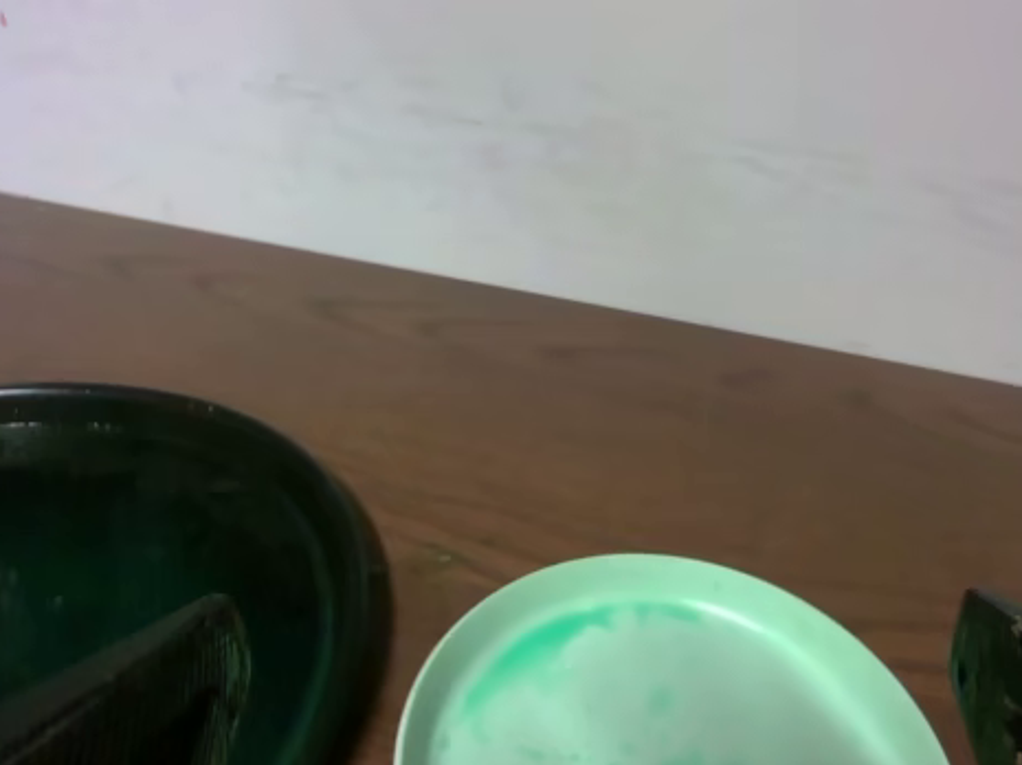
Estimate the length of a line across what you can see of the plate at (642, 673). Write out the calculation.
True span ≈ 18.2 cm
Edges: (420, 672), (889, 672)
Apparent span = 889 - 420 = 469 px
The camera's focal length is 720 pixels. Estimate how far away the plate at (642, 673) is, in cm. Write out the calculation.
Distance = focal length × true span / apparent span = 720 × 18.2 / 469 = 27.9 cm
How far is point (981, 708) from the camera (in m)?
0.089
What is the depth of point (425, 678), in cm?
25.8
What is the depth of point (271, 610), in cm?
30.3
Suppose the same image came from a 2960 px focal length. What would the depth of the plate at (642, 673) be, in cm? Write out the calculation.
Distance = focal length × true span / apparent span = 2960 × 18.2 / 469 = 114.9 cm
